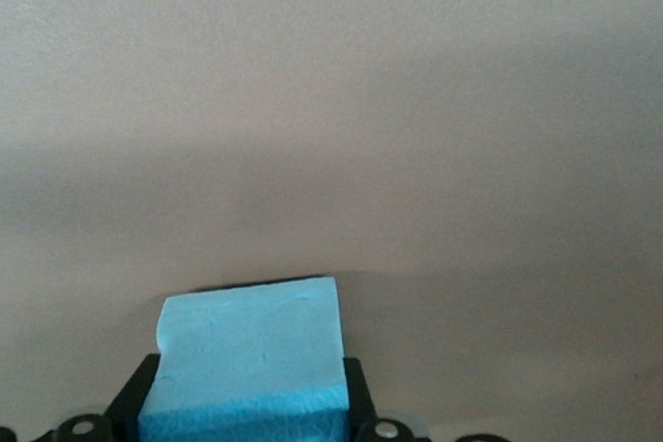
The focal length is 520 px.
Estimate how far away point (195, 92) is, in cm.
16.1
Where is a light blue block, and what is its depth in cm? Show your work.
Location: (242, 417)
Edges: (146, 398), (346, 396)
Size in the image = sqrt((346 - 146)^2 + (398 - 396)^2) = 200 px
Actual size: about 4.8 cm
Distance from the camera = focal length * actual size / size in the image = 520 * 4.8 / 200 = 12.5 cm
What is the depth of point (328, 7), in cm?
15.2
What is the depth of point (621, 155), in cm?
16.2
